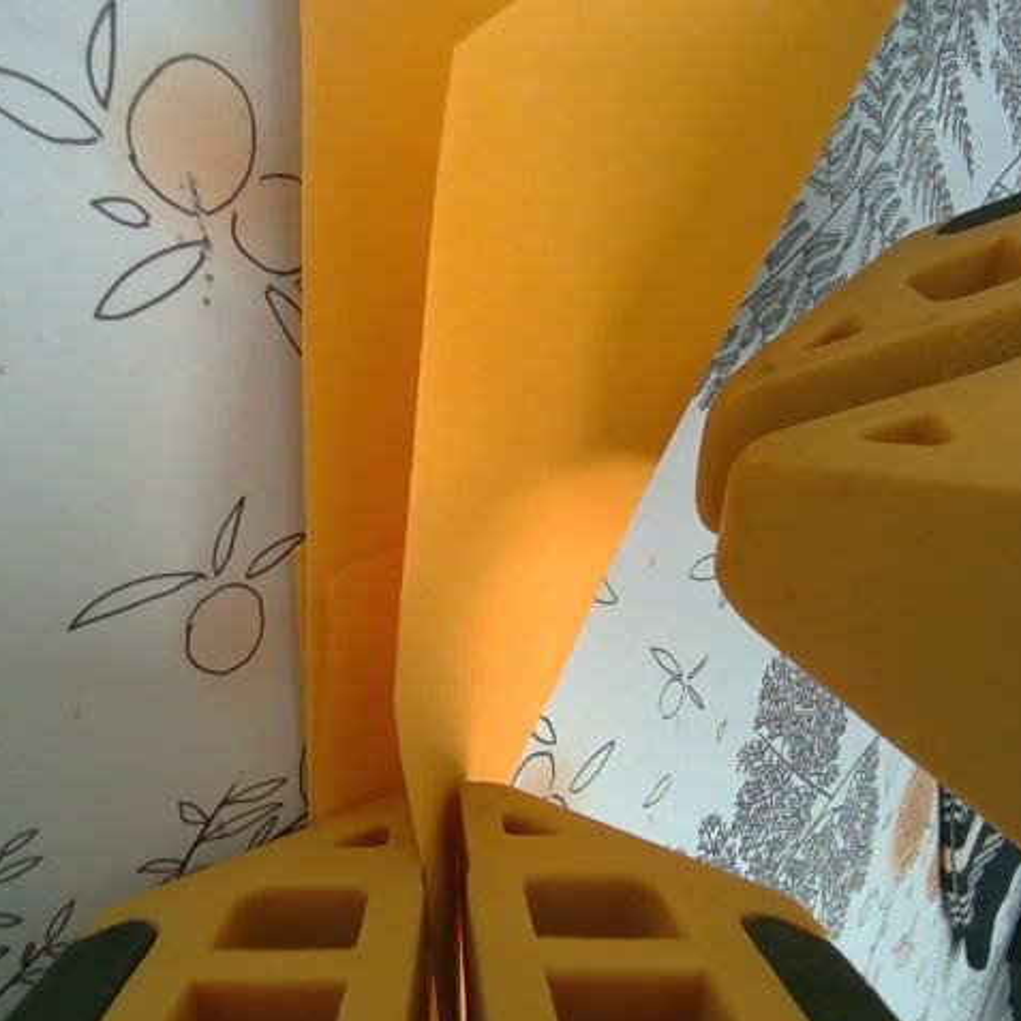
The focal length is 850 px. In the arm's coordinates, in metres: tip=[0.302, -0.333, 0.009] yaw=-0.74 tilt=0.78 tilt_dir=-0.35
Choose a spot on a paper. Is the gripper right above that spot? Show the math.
Paper: at (566, 322)
Going straight down, the gripper lands at: (420, 814)
Error right in the picture ≈ 0.010 m
Error up in the picture ≈ 0.053 m
Picture right, in the arm's axes = (cos(yaw), sin(yaw)) = (cos(-0.74), sin(-0.74)) = (0.738, -0.674)
Picture up, in the arm's axes = (-sin(yaw), cos(yaw)) = (0.674, 0.738)
Move = error right × picture right + error up × picture up = 0.010 × (0.738, -0.674) + 0.053 × (0.674, 0.738) = (0.043, 0.032) m
Target = tip + move = (0.302, -0.333) + (0.043, 0.032) = (0.345, -0.301) m
Distance to move = √(0.043² + 0.032²) = 0.054 m
Lined up (within 0.02 m)? 0.054 ≥ 0.02, so no
